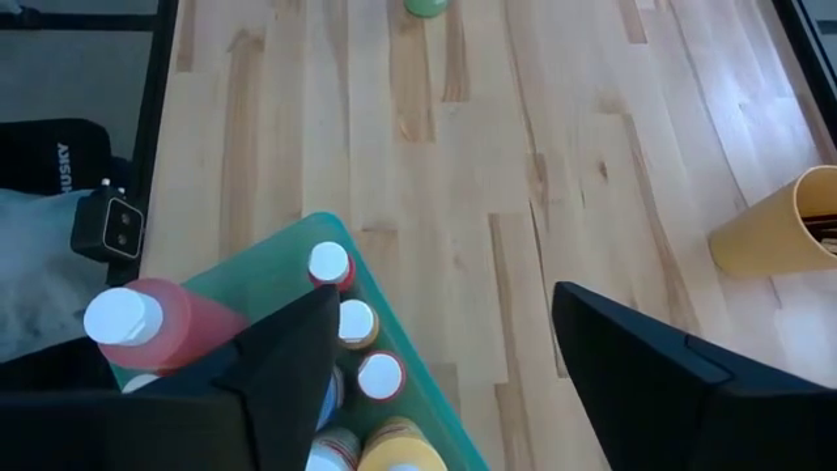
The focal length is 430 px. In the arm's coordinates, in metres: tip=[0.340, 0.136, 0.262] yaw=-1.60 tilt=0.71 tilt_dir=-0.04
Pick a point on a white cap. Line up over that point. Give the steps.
White cap: at (123, 314)
Going straight down, the gripper lands at: (426, 362)
Gap right in the image: about -0.152 m
Gap up in the image: about 0.013 m
Image right, in the arm's axes = (cos(yaw), sin(yaw)) = (cos(-1.60), sin(-1.60)) = (-0.029, -1.000)
Image up, in the arm's axes = (-sin(yaw), cos(yaw)) = (1.000, -0.029)
Move = gap right * image right + gap up * image up = -0.152 * (-0.029, -1.000) + 0.013 * (1.000, -0.029) = (0.017, 0.152) m
Goal = tip + move = (0.340, 0.136) + (0.017, 0.152) = (0.357, 0.288) m
Distance to move = sqrt(0.017^2 + 0.152^2) = 0.153 m
Already lined up (within 0.02 m)? 0.153 >= 0.02, so no
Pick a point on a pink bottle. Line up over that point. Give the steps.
Pink bottle: at (154, 326)
Going straight down, the gripper lands at: (426, 362)
Gap right in the image: about -0.145 m
Gap up in the image: about 0.009 m
Image right, in the arm's axes = (cos(yaw), sin(yaw)) = (cos(-1.60), sin(-1.60)) = (-0.029, -1.000)
Image up, in the arm's axes = (-sin(yaw), cos(yaw)) = (1.000, -0.029)
Move = gap right * image right + gap up * image up = -0.145 * (-0.029, -1.000) + 0.009 * (1.000, -0.029) = (0.013, 0.145) m
Goal = tip + move = (0.340, 0.136) + (0.013, 0.145) = (0.353, 0.281) m
Distance to move = sqrt(0.013^2 + 0.145^2) = 0.146 m
Already lined up (within 0.02 m)? 0.146 >= 0.02, so no
